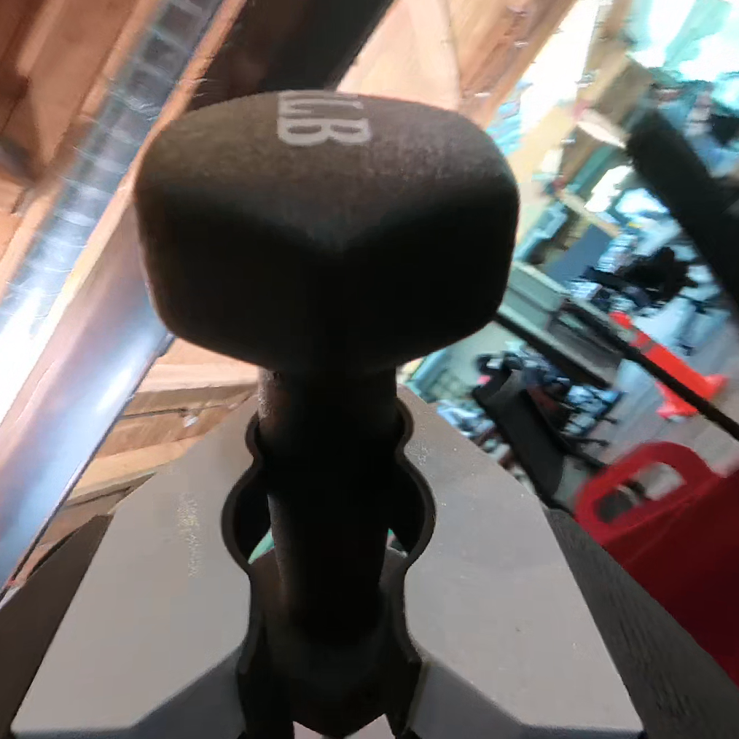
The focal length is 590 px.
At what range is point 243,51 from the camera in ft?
8.889

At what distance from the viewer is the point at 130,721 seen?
2.26 inches

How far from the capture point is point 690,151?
0.297 m

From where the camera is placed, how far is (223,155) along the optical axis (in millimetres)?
79

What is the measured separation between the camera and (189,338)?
0.284 ft

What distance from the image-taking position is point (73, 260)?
2.435m
